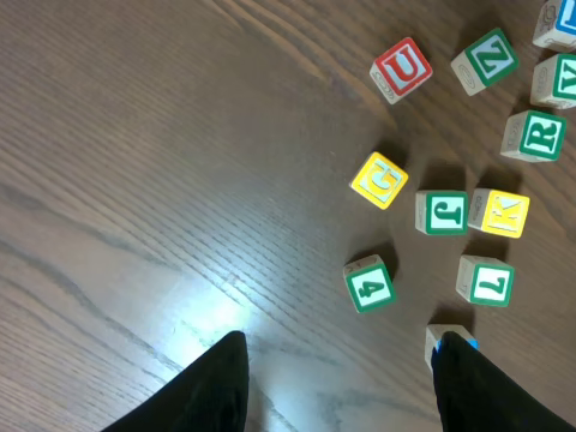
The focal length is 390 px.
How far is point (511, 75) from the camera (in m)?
0.29
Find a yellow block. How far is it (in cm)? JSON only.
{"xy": [379, 180], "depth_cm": 26.8}
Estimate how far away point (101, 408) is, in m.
0.31
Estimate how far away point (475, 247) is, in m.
0.31
